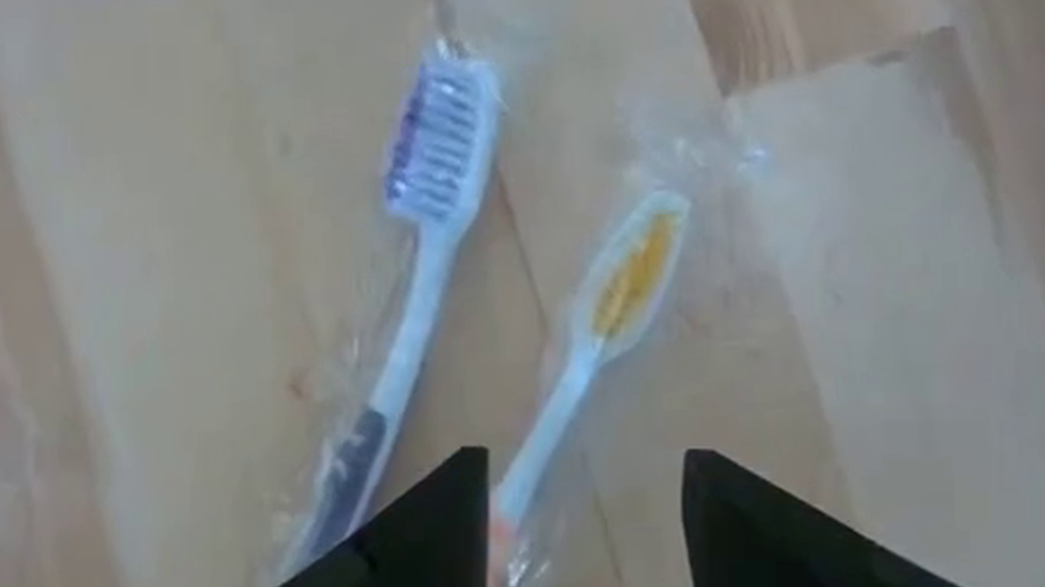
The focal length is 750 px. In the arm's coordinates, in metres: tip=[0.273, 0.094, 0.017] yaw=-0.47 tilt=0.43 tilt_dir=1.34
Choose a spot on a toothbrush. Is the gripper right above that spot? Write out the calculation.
Toothbrush: pixel (440, 153)
Going straight down, the gripper lands at: (589, 457)
Error right in the image ≈ -0.028 m
Error up in the image ≈ 0.058 m
Image right, in the arm's axes = (cos(yaw), sin(yaw)) = (cos(-0.47), sin(-0.47)) = (0.892, -0.453)
Image up, in the arm's axes = (-sin(yaw), cos(yaw)) = (0.453, 0.892)
Move = error right × image right + error up × image up = -0.028 × (0.892, -0.453) + 0.058 × (0.453, 0.892) = (0.001, 0.064) m
Target = tip + move = (0.273, 0.094) + (0.001, 0.064) = (0.274, 0.158) m
Distance to move = √(0.001² + 0.064²) = 0.064 m
Lined up (within 0.02 m)? 0.064 ≥ 0.02, so no
